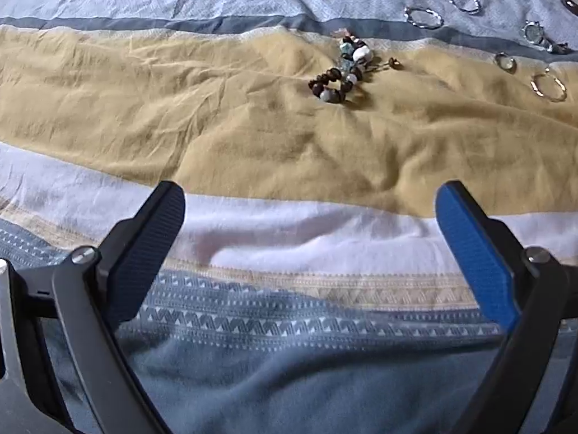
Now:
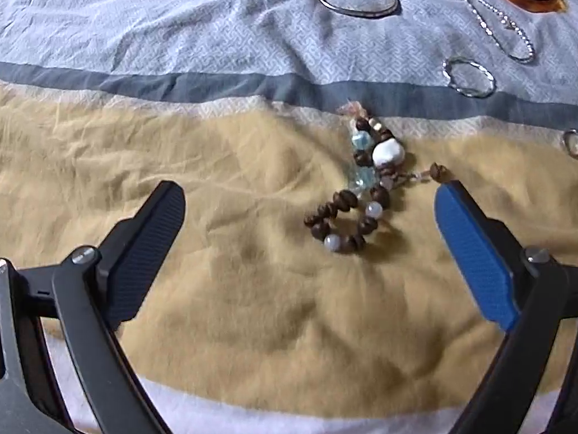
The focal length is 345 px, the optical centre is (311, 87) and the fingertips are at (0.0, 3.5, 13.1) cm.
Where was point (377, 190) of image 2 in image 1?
[354, 69]
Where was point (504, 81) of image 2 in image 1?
[451, 21]
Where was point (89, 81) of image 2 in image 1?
[155, 24]
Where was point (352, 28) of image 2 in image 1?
out of view
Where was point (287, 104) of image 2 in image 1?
[299, 30]
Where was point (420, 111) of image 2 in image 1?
[386, 35]
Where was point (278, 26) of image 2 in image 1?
out of view
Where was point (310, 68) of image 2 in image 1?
[314, 12]
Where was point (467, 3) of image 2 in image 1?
out of view
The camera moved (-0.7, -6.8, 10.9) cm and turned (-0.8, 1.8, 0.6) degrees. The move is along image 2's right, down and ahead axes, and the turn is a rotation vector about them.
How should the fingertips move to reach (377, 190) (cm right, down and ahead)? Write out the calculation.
In image 1: (354, 69)
Lens distortion: small
With the camera's turn undone = (354, 69) rotated by (0.8, -1.8, -0.6) degrees = (343, 64)
Shift in y = 64 - 190 = -126 px
Pixels from centre = 64 - 87 = -23 px
Depth = (focal length * move down - pixels from centre * move ahead) / shift = (345 * (-6.8) - (-23) * 10.9) / (-126) = (-2346 - (-250.7)) / (-126) = -2095.3 / (-126) = 16.6 cm
Right of the camera: about 3.4 cm
Down from the camera: about 5.2 cm
From the fingertips = (right, down, depth) - fingertips = (3.4, 5.2, 16.6) - (0.0, 3.5, 13.1) = (3.4, 1.7, 3.5) cm
Between the fingers? no
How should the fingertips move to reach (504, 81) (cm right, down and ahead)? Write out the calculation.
In image 1: (451, 21)
Lens distortion: too large to triangulate
Depth: about 21.9 cm
Right of the camera: about 13.8 cm
Down from the camera: about -0.5 cm
From the fingertips = (right, down, depth) - fingertips = (13.8, -0.5, 21.9) - (0.0, 3.5, 13.1) = (13.8, -4.0, 8.8) cm
Between the fingers? no
